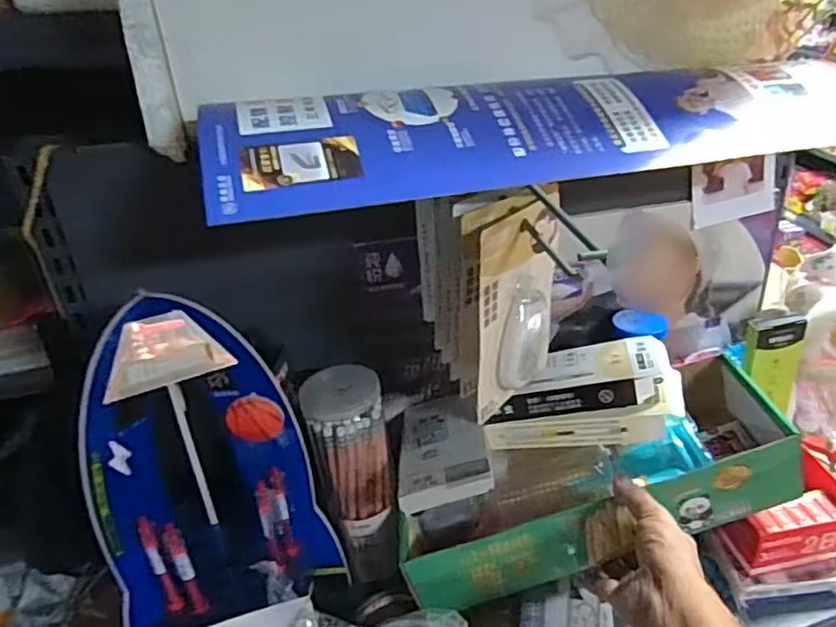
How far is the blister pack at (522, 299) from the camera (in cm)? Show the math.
Endpoints: (534, 201), (483, 423)
Actual size ≈ 17.2 cm
Size in pixels = √((534 - 483)² + (423 - 201)²) = 228 px
Focal length ≈ 660 px
Distance from the camera = focal length · actual size / size in pixels = 660 · 17.2 / 228 = 49.8 cm
